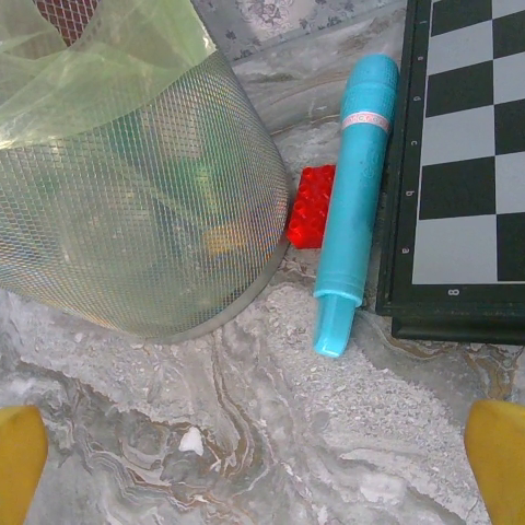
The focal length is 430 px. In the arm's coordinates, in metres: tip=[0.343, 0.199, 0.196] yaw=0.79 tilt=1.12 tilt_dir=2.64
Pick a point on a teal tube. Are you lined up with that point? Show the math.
Teal tube: pixel (371, 90)
Where the gripper would land, going straight down: (426, 497)
Gap right in the image ≈ 0.034 m (measured parallel to the ground, though from here the point appears left of the landing spot)
Gap up in the image ≈ 0.260 m
Image right, in the arm's axes = (cos(yaw), sin(yaw)) = (cos(0.79), sin(0.79)) = (0.704, 0.710)
Image up, in the arm's axes = (-sin(yaw), cos(yaw)) = (-0.710, 0.704)
Move = gap right * image right + gap up * image up = 0.034 * (0.704, 0.710) + 0.260 * (-0.710, 0.704) = (-0.161, 0.207) m
Target = tip + move = (0.343, 0.199) + (-0.161, 0.207) = (0.182, 0.406) m
Length of the move = sqrt((-0.161)^2 + 0.207^2) = 0.262 m
Lined up (within 0.02 m)? 0.262 >= 0.02, so no
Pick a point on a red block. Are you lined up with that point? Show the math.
Red block: pixel (310, 212)
Where the gripper would land, going straight down: (426, 497)
Gap right in the image ≈ -0.034 m
Gap up in the image ≈ 0.188 m
Image right, in the arm's axes = (cos(yaw), sin(yaw)) = (cos(0.79), sin(0.79)) = (0.704, 0.710)
Image up, in the arm's axes = (-sin(yaw), cos(yaw)) = (-0.710, 0.704)
Move = gap right * image right + gap up * image up = -0.034 * (0.704, 0.710) + 0.188 * (-0.710, 0.704) = (-0.157, 0.108) m
Target = tip + move = (0.343, 0.199) + (-0.157, 0.108) = (0.186, 0.307) m
Length of the move = sqrt((-0.157)^2 + 0.108^2) = 0.191 m
Lined up (within 0.02 m)? 0.191 >= 0.02, so no
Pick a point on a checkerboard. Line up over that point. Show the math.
Checkerboard: pixel (494, 224)
Where the gripper would land, going straight down: (426, 497)
Gap right in the image ≈ 0.073 m
Gap up in the image ≈ 0.118 m
Image right, in the arm's axes = (cos(yaw), sin(yaw)) = (cos(0.79), sin(0.79)) = (0.704, 0.710)
Image up, in the arm's axes = (-sin(yaw), cos(yaw)) = (-0.710, 0.704)
Move = gap right * image right + gap up * image up = 0.073 * (0.704, 0.710) + 0.118 * (-0.710, 0.704) = (-0.032, 0.135) m
Target = tip + move = (0.343, 0.199) + (-0.032, 0.135) = (0.311, 0.334) m
Length of the move = sqrt((-0.032)^2 + 0.135^2) = 0.139 m
Already lined up (within 0.02 m)? 0.139 >= 0.02, so no
